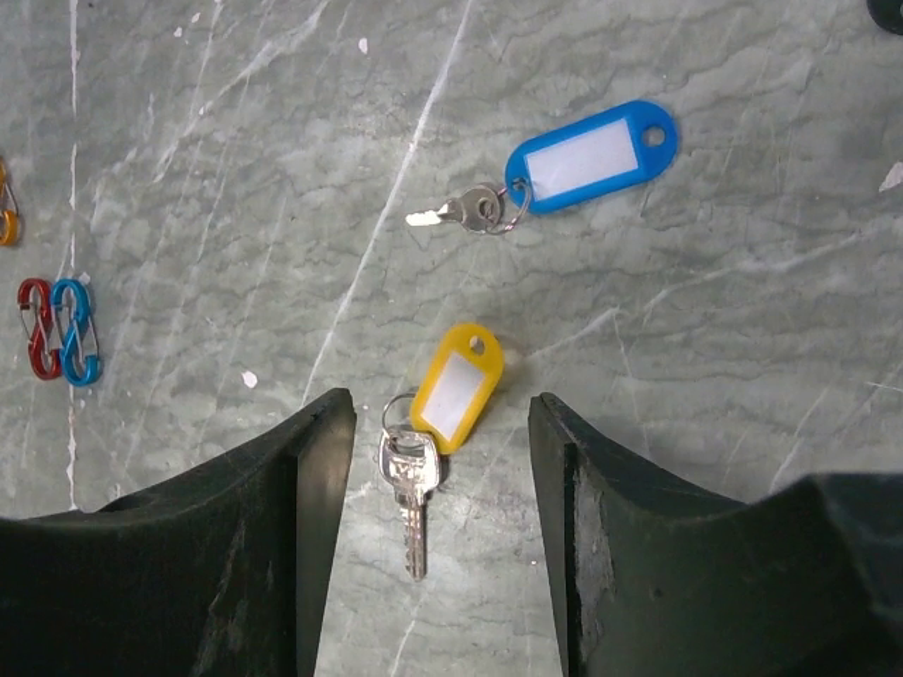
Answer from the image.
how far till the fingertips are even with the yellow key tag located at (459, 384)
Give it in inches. 0.6 inches
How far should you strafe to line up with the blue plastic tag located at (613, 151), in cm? Right: 4.5 centimeters
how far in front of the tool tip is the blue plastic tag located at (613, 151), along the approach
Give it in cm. 5.5 centimeters
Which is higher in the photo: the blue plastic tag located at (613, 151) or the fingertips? The blue plastic tag located at (613, 151)
